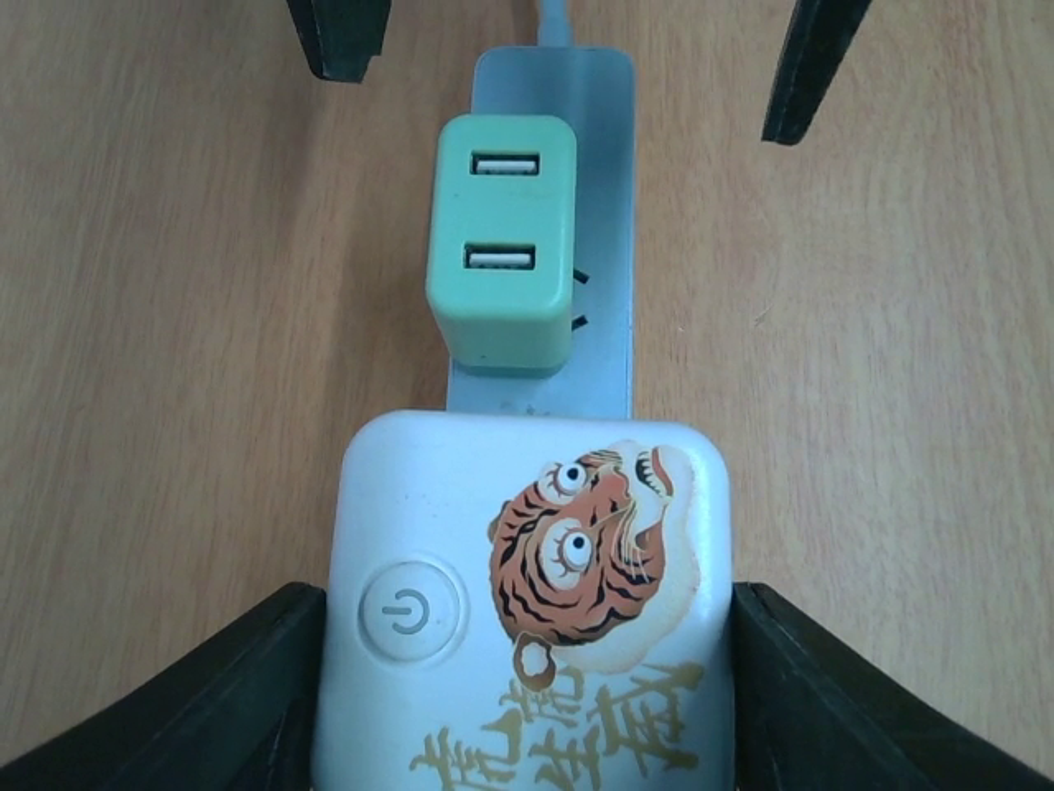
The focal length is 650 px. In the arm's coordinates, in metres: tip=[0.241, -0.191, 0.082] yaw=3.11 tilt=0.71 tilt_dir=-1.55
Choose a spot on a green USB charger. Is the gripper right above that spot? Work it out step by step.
Green USB charger: pixel (499, 287)
Spot straight below the gripper: (526, 619)
Gap right in the image ≈ -0.005 m
Gap up in the image ≈ 0.054 m
Image right, in the arm's axes = (cos(yaw), sin(yaw)) = (cos(3.11), sin(3.11)) = (-1.000, 0.032)
Image up, in the arm's axes = (-sin(yaw), cos(yaw)) = (-0.032, -1.000)
Move = gap right · image right + gap up · image up = -0.005 · (-1.000, 0.032) + 0.054 · (-0.032, -1.000) = (0.003, -0.054) m
Goal = tip + move = (0.241, -0.191) + (0.003, -0.054) = (0.244, -0.245) m
Distance to move = √(0.003² + (-0.054)²) = 0.054 m
Lined up (within 0.02 m)? 0.054 ≥ 0.02, so no
